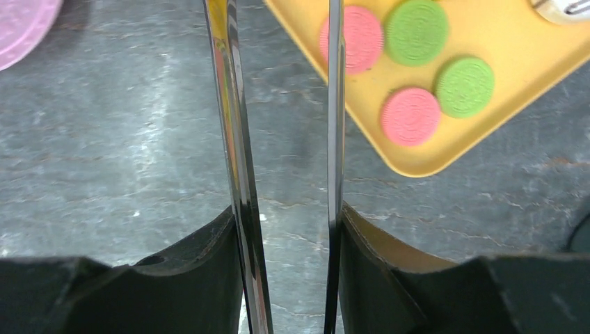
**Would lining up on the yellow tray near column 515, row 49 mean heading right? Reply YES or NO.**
YES

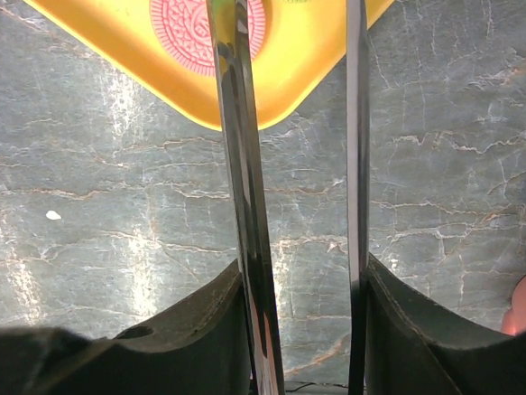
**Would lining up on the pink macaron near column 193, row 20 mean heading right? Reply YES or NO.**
NO

